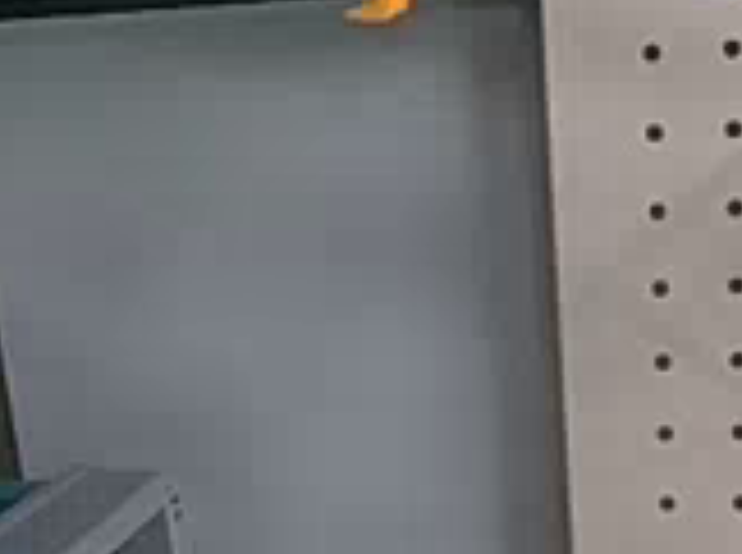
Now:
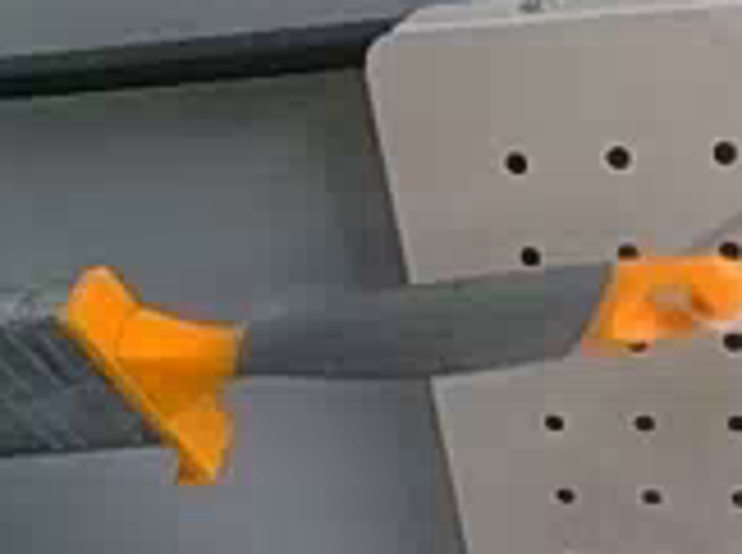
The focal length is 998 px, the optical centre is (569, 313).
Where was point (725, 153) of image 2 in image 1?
out of view
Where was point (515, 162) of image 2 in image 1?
[648, 55]
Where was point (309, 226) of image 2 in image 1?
[449, 140]
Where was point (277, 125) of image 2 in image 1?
[438, 51]
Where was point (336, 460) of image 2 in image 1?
[436, 369]
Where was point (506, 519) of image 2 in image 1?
[606, 390]
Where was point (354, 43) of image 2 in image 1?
out of view
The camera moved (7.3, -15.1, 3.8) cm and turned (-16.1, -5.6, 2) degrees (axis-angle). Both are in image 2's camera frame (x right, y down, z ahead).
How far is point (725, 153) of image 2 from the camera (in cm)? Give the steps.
Same point in image 1: out of view, so can't triangulate
Estimated depth ≈ 26.8 cm
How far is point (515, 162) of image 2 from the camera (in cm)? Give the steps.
Same point in image 1: (648, 55)
Lens distortion: small
Corrected for the turn = (648, 55) rotated by (16.1, 5.6, -2) degrees = (749, -288)
Parallax in y = -288 - 162 = -450 px
Pixels from centre = -288 - 313 = -601 px
Depth = (focal length × move down - pixels from centre × move ahead) / parallax = (998 × (-15.1) - (-601) × 3.8) / (-450) = (-15069.8 - (-2283.8)) / (-450) = -12786 / (-450) = 28.4 cm
